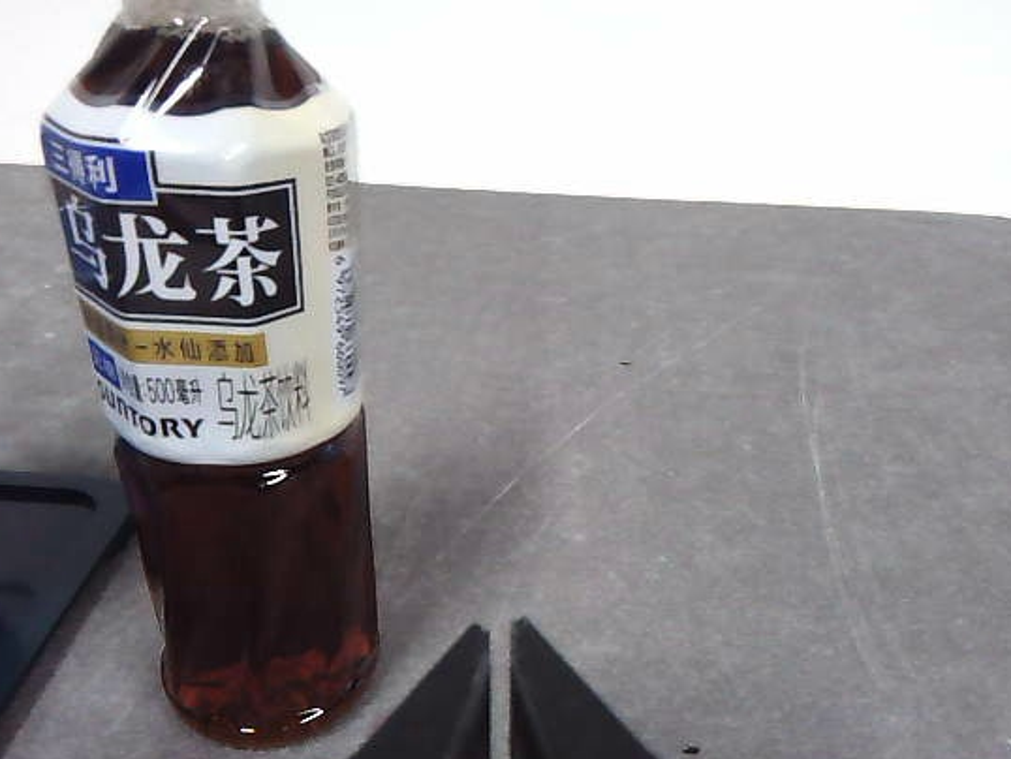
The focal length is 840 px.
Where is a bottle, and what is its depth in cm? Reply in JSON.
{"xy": [200, 149], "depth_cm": 15.4}
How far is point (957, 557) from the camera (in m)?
0.332
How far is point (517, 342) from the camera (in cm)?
46.4
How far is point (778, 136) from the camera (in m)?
0.657
